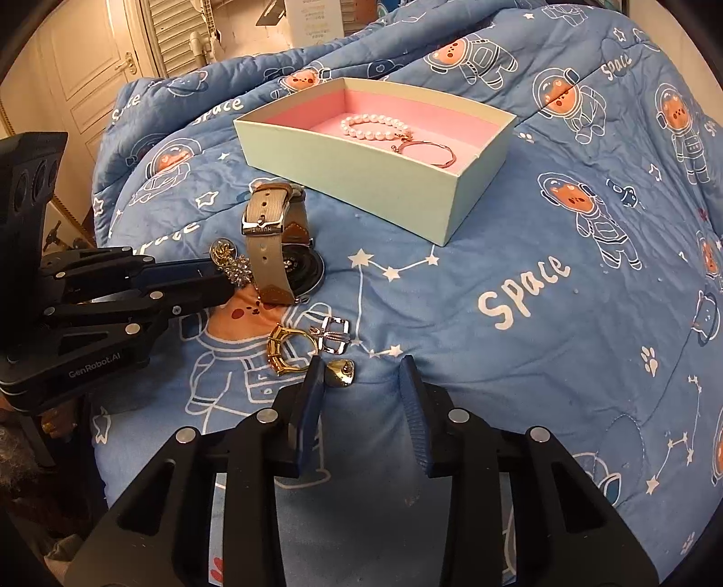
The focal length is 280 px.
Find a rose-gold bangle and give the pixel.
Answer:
[429,151]

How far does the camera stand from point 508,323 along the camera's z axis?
0.406ft

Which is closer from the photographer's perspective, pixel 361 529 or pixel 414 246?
pixel 361 529

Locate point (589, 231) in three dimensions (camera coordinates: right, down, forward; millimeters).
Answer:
(174, -45, 155)

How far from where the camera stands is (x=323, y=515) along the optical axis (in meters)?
0.079

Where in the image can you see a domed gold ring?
(342, 372)

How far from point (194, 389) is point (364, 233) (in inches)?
5.05

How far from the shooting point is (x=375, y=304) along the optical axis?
137 millimetres

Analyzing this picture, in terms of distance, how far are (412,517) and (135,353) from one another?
12.8 centimetres

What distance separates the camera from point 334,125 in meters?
0.264

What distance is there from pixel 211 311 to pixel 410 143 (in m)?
0.217

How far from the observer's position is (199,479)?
5.0 centimetres

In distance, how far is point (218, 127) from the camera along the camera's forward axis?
0.260 meters

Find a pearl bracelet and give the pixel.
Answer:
(376, 123)

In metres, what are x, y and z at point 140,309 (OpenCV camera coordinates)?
(-0.097, 0.008, 0.094)

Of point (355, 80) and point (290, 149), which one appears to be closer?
point (290, 149)

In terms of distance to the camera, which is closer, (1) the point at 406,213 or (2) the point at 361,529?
(2) the point at 361,529

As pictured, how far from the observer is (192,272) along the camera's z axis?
143 millimetres

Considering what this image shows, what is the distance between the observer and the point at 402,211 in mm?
155

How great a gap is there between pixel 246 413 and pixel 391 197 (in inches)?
5.29
